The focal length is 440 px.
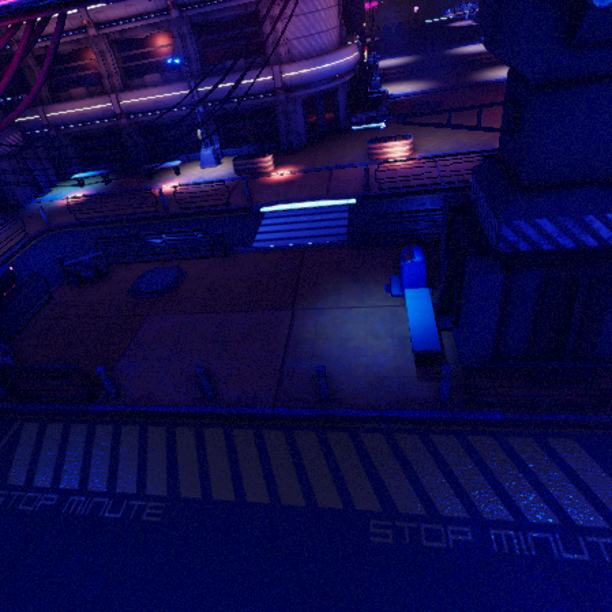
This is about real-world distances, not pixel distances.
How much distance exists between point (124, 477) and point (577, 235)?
1081 cm

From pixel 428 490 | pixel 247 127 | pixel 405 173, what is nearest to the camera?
pixel 428 490

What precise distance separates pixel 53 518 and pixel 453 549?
7980 millimetres

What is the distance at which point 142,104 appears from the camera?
2453 cm

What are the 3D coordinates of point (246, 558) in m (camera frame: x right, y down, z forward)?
(-1.13, 4.60, 7.98)

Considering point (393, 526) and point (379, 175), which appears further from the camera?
point (379, 175)

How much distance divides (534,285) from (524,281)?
0.25m

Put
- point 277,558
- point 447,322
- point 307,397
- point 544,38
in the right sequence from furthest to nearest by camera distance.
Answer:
point 447,322
point 307,397
point 277,558
point 544,38

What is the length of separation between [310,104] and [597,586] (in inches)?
982

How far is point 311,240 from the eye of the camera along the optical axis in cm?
1728

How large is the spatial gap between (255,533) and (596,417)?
717 centimetres

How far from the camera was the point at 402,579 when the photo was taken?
24.6 ft

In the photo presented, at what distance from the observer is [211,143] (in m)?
26.6

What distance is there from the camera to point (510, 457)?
9.08 metres

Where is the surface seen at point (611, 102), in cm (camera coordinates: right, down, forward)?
(514, -346, 786)

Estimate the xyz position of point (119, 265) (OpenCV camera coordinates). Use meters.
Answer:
(-7.77, -1.70, 17.38)

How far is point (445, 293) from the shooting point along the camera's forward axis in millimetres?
11797

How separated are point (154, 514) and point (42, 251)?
16284 millimetres

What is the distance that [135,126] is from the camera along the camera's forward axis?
2612 centimetres

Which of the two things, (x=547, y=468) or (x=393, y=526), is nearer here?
(x=393, y=526)

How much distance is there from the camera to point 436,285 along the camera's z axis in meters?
13.6

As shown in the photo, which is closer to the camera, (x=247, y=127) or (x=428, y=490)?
(x=428, y=490)

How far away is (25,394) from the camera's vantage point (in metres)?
11.8
